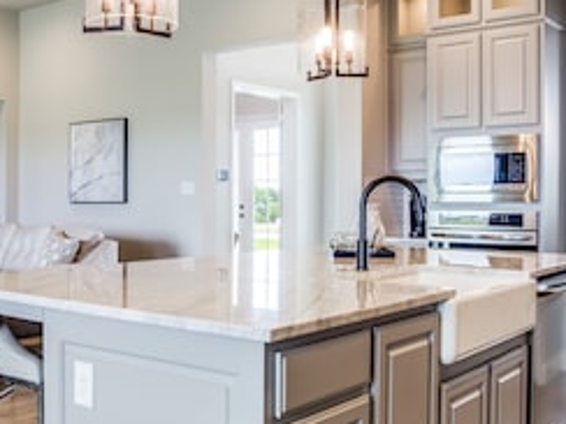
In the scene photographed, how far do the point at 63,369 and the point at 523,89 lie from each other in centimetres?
414

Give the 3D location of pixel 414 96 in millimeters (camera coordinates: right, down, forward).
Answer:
(999, -905, 6105)

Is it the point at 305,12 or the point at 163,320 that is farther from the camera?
the point at 305,12

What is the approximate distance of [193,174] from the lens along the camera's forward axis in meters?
6.79

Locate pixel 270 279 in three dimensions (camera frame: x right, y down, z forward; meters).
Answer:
(-0.05, 0.22, 2.48)

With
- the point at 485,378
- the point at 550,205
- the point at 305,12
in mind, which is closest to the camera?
the point at 485,378

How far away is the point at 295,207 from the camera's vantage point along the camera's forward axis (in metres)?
8.20

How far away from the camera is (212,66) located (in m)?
6.76

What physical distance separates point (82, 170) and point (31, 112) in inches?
43.0

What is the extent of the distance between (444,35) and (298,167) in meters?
2.91

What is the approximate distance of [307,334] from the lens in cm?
173

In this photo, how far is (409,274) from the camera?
2856 mm

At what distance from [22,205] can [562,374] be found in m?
6.32

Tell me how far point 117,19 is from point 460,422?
1.81 metres

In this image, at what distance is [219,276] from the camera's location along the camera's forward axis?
2509 millimetres

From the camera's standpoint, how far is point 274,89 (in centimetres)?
793

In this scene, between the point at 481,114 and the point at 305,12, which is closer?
the point at 305,12

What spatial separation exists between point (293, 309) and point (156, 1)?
1.49 meters

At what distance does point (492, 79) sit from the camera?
5.40 m

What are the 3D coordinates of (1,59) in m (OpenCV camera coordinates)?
(-3.05, -1.65, 8.04)

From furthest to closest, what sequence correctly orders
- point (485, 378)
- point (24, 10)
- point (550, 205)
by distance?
point (24, 10)
point (550, 205)
point (485, 378)

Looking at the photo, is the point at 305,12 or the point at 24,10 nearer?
the point at 305,12

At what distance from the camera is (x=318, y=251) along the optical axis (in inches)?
146
